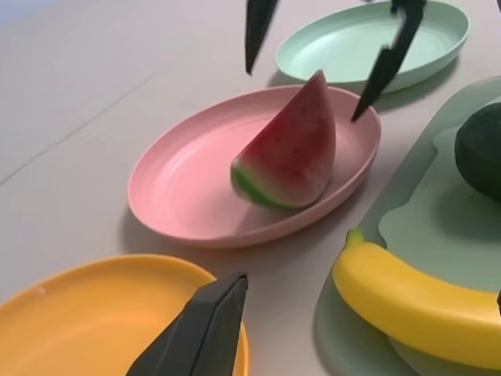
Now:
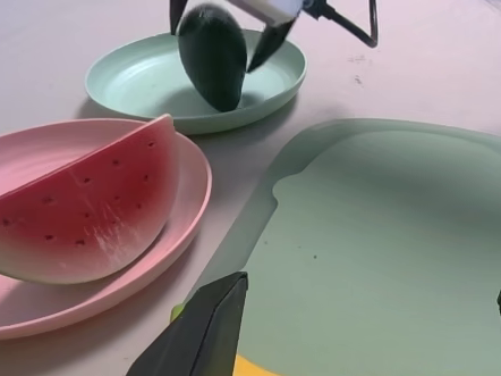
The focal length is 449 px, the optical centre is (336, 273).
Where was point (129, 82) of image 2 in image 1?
[308, 55]
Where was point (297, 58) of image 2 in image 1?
[459, 21]
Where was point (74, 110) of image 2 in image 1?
[267, 80]
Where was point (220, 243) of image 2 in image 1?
[385, 186]
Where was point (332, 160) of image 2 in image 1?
hidden
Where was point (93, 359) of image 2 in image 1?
[284, 269]
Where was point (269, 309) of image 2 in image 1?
[427, 239]
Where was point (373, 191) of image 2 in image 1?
out of view
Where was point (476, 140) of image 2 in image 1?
out of view
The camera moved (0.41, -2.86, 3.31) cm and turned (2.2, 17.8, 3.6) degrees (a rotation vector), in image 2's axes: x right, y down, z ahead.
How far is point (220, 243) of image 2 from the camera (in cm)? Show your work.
Same point in image 1: (385, 186)
Lens distortion: small
Without the rotation = (385, 186) rotated by (-2.2, -17.8, -3.6) degrees = (239, 204)
Parallax in y = 204 - 243 = -39 px
Pixels from centre = 204 - 273 = -69 px
Depth = (focal length × move down - pixels from centre × move ahead) / parallax = (449 × (-2.86) - (-69) × 3.31) / (-39) = (-1284.14 - (-228.39)) / (-39) = -1055.75 / (-39) = 27.1 cm
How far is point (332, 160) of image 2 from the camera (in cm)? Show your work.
Same point in image 1: hidden, so can't triangulate
Depth by eye ≈ 32.5 cm
